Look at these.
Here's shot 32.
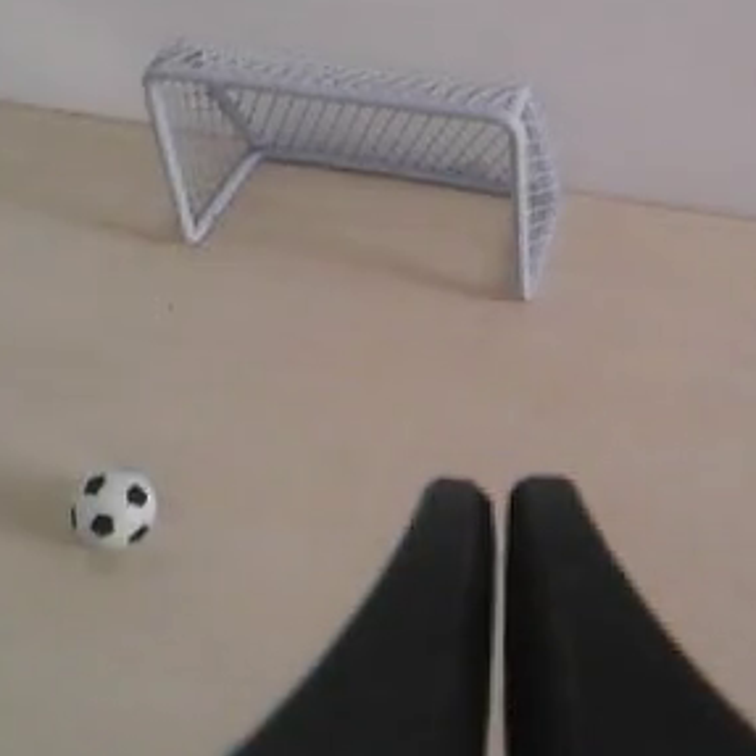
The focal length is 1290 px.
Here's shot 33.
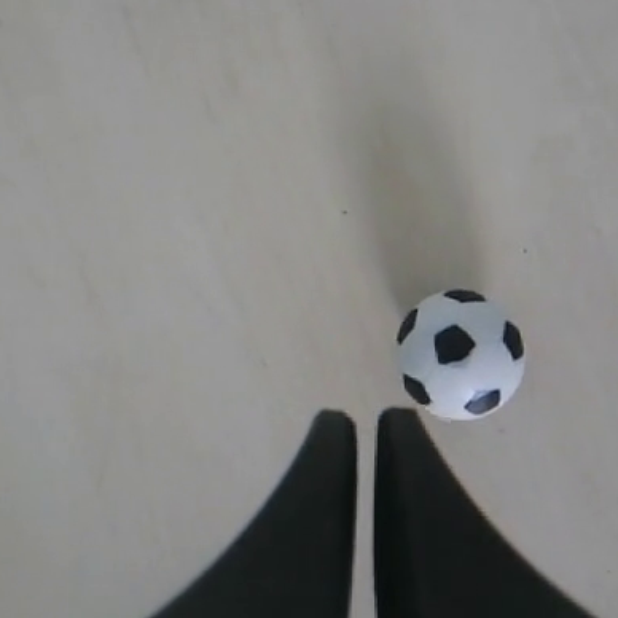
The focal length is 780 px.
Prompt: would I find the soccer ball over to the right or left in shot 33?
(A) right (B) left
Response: A

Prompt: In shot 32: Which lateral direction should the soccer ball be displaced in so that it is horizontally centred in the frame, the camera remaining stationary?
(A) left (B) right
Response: B

